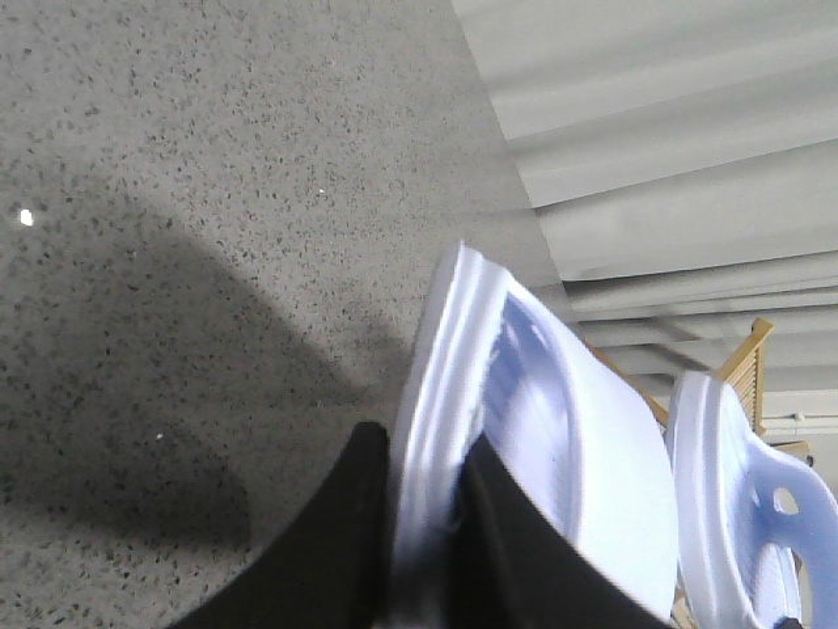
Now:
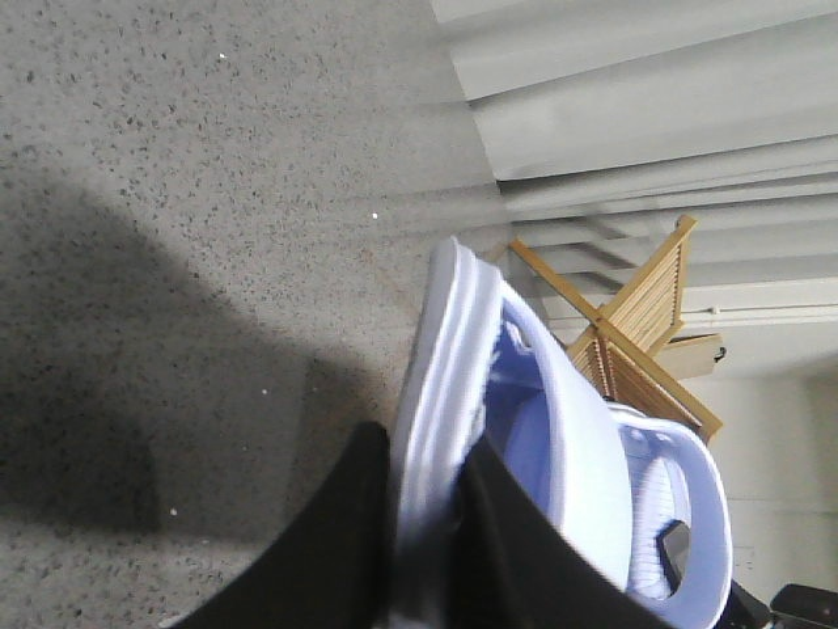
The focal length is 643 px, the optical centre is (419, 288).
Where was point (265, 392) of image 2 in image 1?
hidden
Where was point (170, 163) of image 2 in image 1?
[270, 290]
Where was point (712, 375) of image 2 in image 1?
hidden
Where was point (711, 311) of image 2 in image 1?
[795, 417]
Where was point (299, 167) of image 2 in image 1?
[379, 284]
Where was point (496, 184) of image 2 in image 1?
[562, 284]
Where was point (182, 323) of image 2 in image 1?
[272, 438]
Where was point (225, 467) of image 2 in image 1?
hidden
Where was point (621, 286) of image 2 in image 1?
hidden
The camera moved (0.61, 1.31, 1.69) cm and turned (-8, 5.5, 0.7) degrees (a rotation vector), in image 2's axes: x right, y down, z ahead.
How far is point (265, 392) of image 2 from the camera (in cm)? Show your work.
Match in image 1: hidden, so can't triangulate
Depth by eye ≈ 31.9 cm
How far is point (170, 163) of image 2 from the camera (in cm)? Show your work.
Match in image 1: (270, 290)
Lens distortion: small
Without the rotation = (270, 290) rotated by (8, -5.5, -0.7) degrees = (201, 201)
Parallax in y = 201 − 163 = 38 px
Pixels from centre = 201 − 288 = -87 px
Depth = (focal length × move down − pixels from centre × move ahead) / parallax = (643 × 1.31 − (-87) × 1.69) / 38 = (842.33 − (-147.03)) / 38 = 989.36 / 38 = 26.0 cm
